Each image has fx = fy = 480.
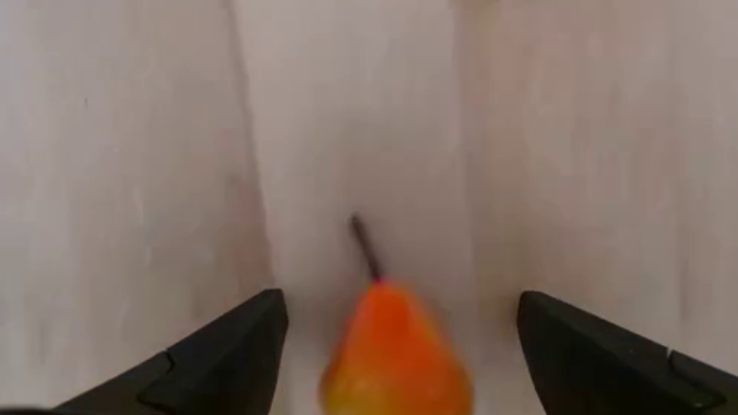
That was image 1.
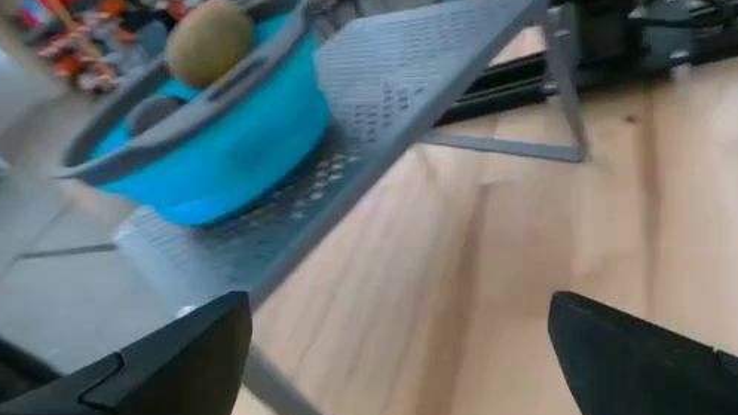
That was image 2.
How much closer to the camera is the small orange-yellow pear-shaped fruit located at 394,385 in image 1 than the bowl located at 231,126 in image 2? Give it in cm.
15.6 cm.
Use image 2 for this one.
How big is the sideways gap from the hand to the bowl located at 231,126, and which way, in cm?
Left: 7.8 cm.
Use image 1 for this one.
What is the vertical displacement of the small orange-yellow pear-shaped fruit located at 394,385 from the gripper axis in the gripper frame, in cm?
Down: 0.4 cm.
